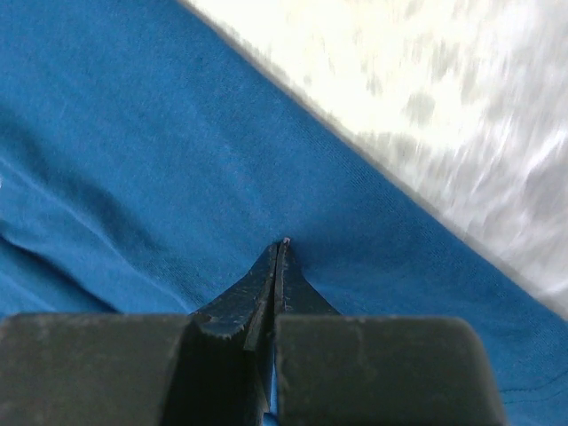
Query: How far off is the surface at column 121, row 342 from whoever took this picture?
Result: The surface at column 121, row 342 sits about 3.2 cm away.
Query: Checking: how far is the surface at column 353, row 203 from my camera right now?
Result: I'd estimate 13.2 cm.
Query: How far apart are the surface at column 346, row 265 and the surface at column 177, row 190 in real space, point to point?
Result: Roughly 7.8 cm.
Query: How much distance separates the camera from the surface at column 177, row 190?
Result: It's roughly 14.5 cm from the lens.
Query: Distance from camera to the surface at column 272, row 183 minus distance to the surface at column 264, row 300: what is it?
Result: Roughly 4.5 cm farther from the camera.
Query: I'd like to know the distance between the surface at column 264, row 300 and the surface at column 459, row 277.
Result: Around 8.9 cm.
